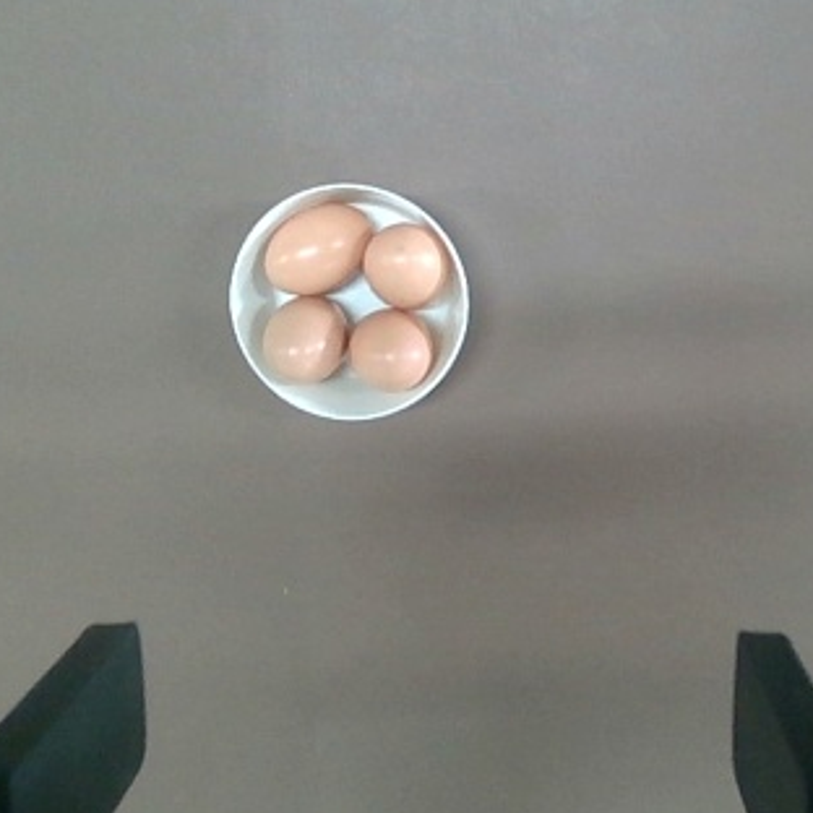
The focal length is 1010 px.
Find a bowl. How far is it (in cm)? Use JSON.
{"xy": [342, 399], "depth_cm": 51.4}
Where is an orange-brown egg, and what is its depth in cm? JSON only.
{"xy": [303, 342], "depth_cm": 50.1}
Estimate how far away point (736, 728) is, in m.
0.147
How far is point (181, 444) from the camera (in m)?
0.561
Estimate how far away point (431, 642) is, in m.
0.573
